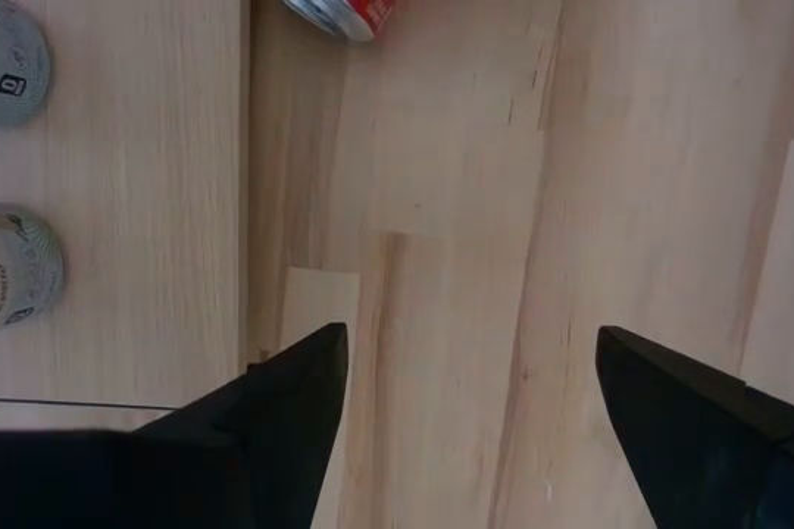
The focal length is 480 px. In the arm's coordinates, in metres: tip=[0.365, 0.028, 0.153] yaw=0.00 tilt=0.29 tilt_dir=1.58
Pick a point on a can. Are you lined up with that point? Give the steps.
Can: pixel (8, 52)
Where the gripper would land: (461, 285)
Offset right in the picture ≈ -0.179 m
Offset up in the picture ≈ 0.101 m
Picture right, in the arm's axes = (cos(yaw), sin(yaw)) = (cos(0.00), sin(0.00)) = (1.000, 0.000)
Picture up, in the arm's axes = (-sin(yaw), cos(yaw)) = (0.000, 1.000)
Move = offset right × picture right + offset up × picture up = -0.179 × (1.000, 0.000) + 0.101 × (0.000, 1.000) = (-0.179, 0.101) m
New position = tip + move = (0.365, 0.028) + (-0.179, 0.101) = (0.186, 0.129) m
Distance to move = √((-0.179)² + 0.101²) = 0.206 m
Lined up (within 0.02 m)? 0.206 ≥ 0.02, so no
